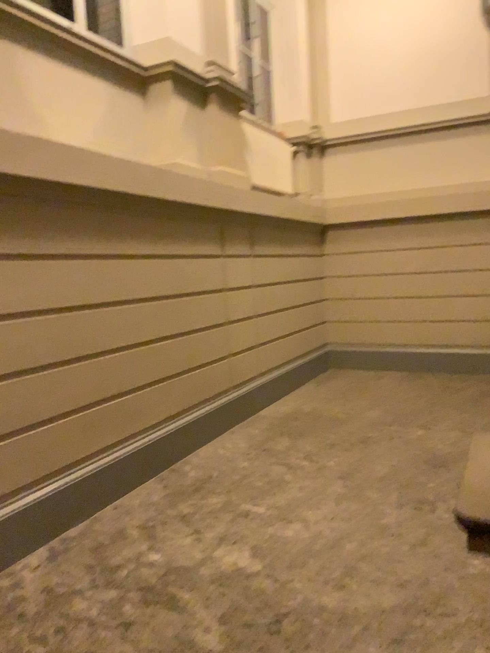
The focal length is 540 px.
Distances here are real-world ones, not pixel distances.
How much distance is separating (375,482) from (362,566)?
1002 millimetres

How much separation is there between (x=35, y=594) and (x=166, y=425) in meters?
1.75

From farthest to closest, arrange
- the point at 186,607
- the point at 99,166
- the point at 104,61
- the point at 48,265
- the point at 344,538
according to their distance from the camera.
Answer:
the point at 104,61 → the point at 99,166 → the point at 48,265 → the point at 344,538 → the point at 186,607

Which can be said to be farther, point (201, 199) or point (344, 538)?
point (201, 199)

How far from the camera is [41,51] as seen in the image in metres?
3.49

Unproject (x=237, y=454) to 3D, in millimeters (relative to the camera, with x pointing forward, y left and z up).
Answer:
(4191, 51, -1042)

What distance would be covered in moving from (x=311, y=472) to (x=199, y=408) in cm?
120

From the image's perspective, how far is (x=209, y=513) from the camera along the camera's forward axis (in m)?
3.21

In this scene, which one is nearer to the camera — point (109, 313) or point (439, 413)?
point (109, 313)

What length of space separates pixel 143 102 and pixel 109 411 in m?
2.50

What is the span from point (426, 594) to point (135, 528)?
62.0 inches

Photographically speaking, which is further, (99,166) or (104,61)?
(104,61)

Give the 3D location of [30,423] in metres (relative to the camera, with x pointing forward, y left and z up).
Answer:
(2.93, 1.15, -0.56)

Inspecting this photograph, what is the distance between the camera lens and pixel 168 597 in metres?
2.38

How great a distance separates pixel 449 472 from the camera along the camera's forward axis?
355cm

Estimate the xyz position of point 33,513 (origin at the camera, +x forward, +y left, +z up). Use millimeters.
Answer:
(2869, 1115, -1024)

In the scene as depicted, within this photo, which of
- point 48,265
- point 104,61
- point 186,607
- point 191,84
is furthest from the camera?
point 191,84

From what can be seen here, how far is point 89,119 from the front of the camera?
394 centimetres

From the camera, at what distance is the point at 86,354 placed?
10.9 feet

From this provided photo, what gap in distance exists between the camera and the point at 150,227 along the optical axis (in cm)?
394

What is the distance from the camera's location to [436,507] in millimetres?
3076

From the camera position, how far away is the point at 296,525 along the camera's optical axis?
298 cm

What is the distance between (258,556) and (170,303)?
2.09 m
